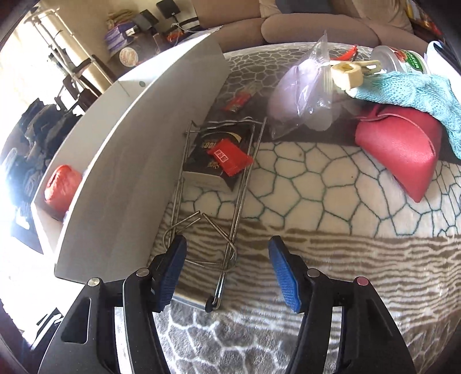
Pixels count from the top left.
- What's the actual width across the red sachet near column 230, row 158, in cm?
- Probably around 2.4 centimetres.
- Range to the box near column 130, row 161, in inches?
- Roughly 5.5 inches from the viewpoint.
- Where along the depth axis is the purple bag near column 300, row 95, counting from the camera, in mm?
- About 127 millimetres from the camera.
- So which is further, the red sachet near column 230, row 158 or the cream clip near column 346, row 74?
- Probably the red sachet.
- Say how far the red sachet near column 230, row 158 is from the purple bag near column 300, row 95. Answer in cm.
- Somewhere around 8.4 centimetres.
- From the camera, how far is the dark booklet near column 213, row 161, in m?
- It's 0.162 metres away.
